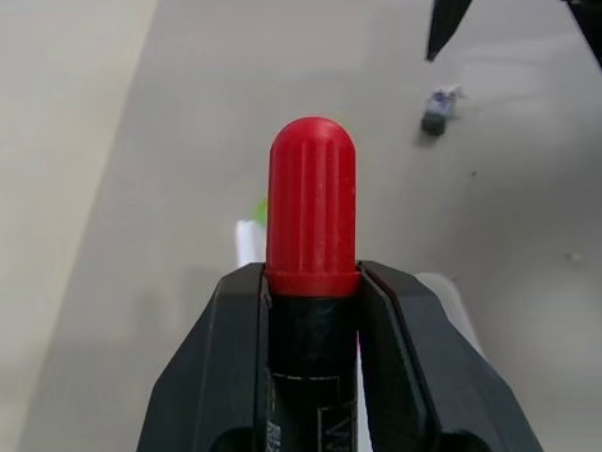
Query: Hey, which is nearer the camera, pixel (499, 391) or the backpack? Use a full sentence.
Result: There isn't a backpack in this view.
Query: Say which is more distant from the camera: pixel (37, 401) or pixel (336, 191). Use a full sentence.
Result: Between pixel (336, 191) and pixel (37, 401), the one that lies farther from the camera is pixel (37, 401).
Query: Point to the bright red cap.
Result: (312, 208)
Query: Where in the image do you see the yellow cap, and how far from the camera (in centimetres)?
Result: I don't see a yellow cap.
